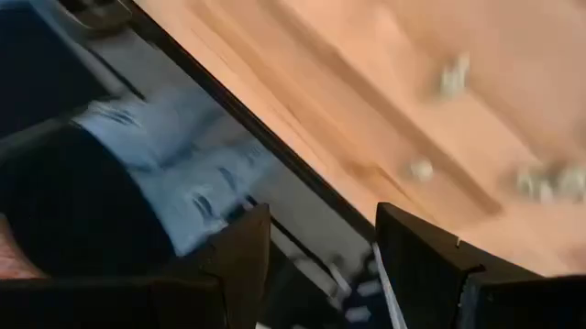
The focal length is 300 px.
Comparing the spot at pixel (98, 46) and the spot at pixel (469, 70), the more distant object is the spot at pixel (98, 46).
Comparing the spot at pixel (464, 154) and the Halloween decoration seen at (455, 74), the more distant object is the spot at pixel (464, 154).
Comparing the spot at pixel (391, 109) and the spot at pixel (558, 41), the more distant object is the spot at pixel (391, 109).
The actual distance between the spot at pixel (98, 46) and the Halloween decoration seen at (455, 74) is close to 263 millimeters.
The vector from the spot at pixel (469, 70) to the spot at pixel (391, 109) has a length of 48 millimeters.
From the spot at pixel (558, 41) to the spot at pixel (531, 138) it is 48 millimeters.
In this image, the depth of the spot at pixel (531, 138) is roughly 151 millimeters.
